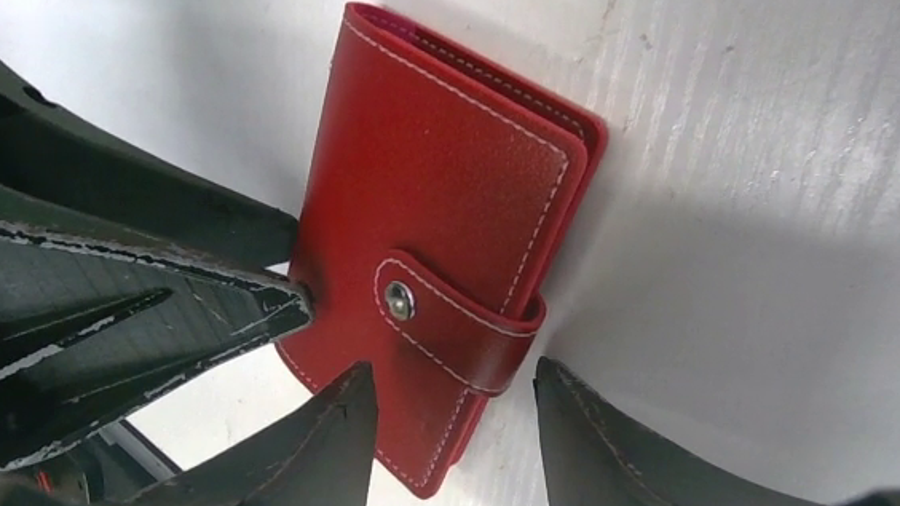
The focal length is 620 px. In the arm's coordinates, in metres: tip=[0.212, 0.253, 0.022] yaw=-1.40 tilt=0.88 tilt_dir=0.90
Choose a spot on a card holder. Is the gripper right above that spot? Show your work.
Card holder: pixel (453, 166)
Where the gripper would land: (458, 366)
Gap right in the image ≈ -0.002 m
Gap up in the image ≈ 0.047 m
Image right, in the arm's axes = (cos(yaw), sin(yaw)) = (cos(-1.40), sin(-1.40)) = (0.170, -0.985)
Image up, in the arm's axes = (-sin(yaw), cos(yaw)) = (0.985, 0.170)
Move = gap right · image right + gap up · image up = -0.002 · (0.170, -0.985) + 0.047 · (0.985, 0.170) = (0.046, 0.010) m
Goal = tip + move = (0.212, 0.253) + (0.046, 0.010) = (0.258, 0.263) m
Distance to move = √(0.046² + 0.010²) = 0.047 m
Lined up (within 0.02 m)? 0.047 ≥ 0.02, so no
